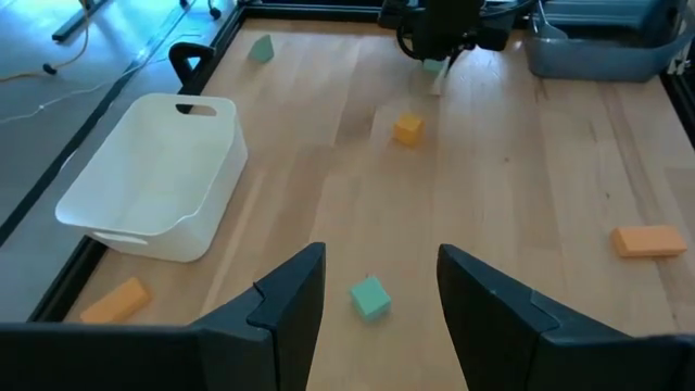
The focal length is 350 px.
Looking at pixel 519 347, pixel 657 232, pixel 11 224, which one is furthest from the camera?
pixel 11 224

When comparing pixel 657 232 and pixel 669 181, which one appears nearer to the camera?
pixel 657 232

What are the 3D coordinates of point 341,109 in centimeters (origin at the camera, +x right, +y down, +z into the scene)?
(-1.4, -13.9, 54.3)

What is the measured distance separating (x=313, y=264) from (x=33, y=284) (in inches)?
71.58

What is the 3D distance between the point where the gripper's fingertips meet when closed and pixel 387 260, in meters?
0.293

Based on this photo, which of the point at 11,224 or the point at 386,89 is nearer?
the point at 386,89

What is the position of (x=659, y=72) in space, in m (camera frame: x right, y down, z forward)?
(0.487, -0.201, 0.548)

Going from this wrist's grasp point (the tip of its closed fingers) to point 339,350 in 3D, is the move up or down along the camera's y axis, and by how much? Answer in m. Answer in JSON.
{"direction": "down", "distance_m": 0.130}

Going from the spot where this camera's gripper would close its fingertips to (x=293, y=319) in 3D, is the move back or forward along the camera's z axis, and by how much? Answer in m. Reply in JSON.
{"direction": "back", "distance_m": 0.041}

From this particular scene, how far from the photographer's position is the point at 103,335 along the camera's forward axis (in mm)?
36

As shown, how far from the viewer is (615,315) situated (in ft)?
1.141

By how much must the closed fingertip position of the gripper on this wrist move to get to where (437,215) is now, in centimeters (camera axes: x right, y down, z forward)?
(9.4, 0.0, 31.6)

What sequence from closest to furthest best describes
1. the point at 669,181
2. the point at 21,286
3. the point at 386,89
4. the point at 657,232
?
the point at 657,232
the point at 669,181
the point at 386,89
the point at 21,286

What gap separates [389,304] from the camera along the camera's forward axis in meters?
0.351

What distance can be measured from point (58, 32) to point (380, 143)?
335.3cm

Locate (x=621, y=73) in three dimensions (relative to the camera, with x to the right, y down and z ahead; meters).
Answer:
(0.412, -0.192, 0.529)

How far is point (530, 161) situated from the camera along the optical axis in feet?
1.519

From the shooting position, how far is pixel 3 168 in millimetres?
1835

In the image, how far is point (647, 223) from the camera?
40.3 cm

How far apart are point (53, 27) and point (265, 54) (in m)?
3.206

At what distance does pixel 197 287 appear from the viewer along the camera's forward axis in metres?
0.393

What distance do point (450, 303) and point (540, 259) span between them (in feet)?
1.133

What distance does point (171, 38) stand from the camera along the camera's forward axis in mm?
2521

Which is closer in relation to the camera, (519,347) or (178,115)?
(519,347)

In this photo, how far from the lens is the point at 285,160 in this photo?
492 mm

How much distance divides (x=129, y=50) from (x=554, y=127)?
290.2cm

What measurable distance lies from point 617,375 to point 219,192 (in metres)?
0.427
